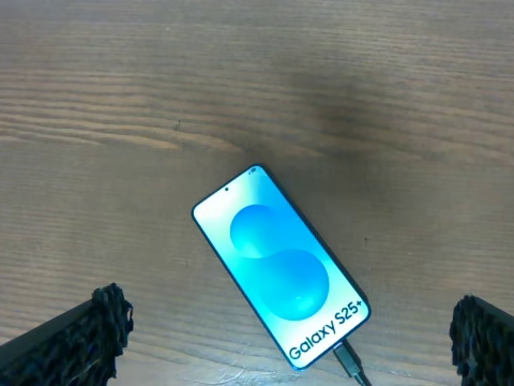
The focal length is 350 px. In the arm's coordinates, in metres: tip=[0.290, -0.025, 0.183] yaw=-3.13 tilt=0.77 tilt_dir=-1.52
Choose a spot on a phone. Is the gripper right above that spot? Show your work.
Phone: at (304, 296)
Going straight down, the gripper lands at: (295, 310)
Gap right in the image ≈ 0.006 m
Gap up in the image ≈ 0.011 m
Image right, in the arm's axes = (cos(yaw), sin(yaw)) = (cos(-3.13), sin(-3.13)) = (-1.000, -0.012)
Image up, in the arm's axes = (-sin(yaw), cos(yaw)) = (0.012, -1.000)
Move = gap right * image right + gap up * image up = 0.006 * (-1.000, -0.012) + 0.011 * (0.012, -1.000) = (-0.006, -0.011) m
New position = tip + move = (0.290, -0.025) + (-0.006, -0.011) = (0.284, -0.036) m
Length of the move = sqrt((-0.006)^2 + (-0.011)^2) = 0.013 m
Lined up (within 0.02 m)? 0.013 < 0.02, so yes
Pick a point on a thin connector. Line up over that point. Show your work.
Thin connector: at (345, 353)
Going straight down, the gripper lands at: (295, 310)
Gap right in the image ≈ 0.038 m
Gap up in the image ≈ -0.030 m
Image right, in the arm's axes = (cos(yaw), sin(yaw)) = (cos(-3.13), sin(-3.13)) = (-1.000, -0.012)
Image up, in the arm's axes = (-sin(yaw), cos(yaw)) = (0.012, -1.000)
Move = gap right * image right + gap up * image up = 0.038 * (-1.000, -0.012) + (-0.030) * (0.012, -1.000) = (-0.038, 0.030) m
New position = tip + move = (0.290, -0.025) + (-0.038, 0.030) = (0.252, 0.005) m
Length of the move = sqrt((-0.038)^2 + 0.030^2) = 0.048 m
Lined up to begin with (within 0.02 m)? 0.048 >= 0.02, so no
